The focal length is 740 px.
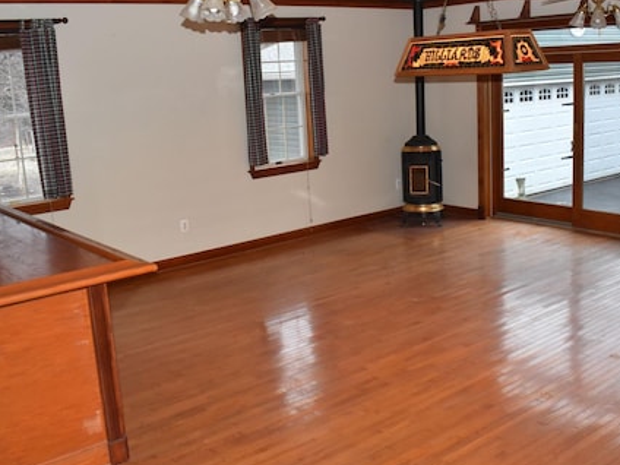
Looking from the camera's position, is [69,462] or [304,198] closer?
[69,462]

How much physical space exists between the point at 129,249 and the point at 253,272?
111 centimetres

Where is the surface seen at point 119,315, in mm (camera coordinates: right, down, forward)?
(-1441, 624, 5717)

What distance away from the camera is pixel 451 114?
845cm

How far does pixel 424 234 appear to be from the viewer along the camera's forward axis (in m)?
7.75

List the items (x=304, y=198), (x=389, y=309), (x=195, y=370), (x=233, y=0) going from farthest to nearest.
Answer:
(x=304, y=198), (x=389, y=309), (x=195, y=370), (x=233, y=0)

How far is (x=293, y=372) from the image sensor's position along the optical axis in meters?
4.47

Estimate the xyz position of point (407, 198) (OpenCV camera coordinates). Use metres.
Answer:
(1.08, -0.38, 8.20)

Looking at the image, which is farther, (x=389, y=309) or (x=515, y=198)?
(x=515, y=198)

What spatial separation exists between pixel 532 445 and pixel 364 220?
5.14m

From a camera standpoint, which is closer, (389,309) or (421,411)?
(421,411)

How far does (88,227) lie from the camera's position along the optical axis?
6427mm

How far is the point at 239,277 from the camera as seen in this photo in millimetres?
6571

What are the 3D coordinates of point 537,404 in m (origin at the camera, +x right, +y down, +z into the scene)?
(1.19, 0.90, 3.86)

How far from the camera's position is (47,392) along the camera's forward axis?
10.9 feet

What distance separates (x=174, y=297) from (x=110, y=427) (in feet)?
8.53

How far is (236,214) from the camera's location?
732cm

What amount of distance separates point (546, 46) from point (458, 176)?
70.4 inches

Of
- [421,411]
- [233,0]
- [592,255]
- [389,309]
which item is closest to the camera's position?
[233,0]

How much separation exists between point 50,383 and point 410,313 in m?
2.76

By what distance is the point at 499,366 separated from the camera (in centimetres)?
435

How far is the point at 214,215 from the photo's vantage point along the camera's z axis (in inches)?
282

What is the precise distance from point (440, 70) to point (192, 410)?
2.21 metres
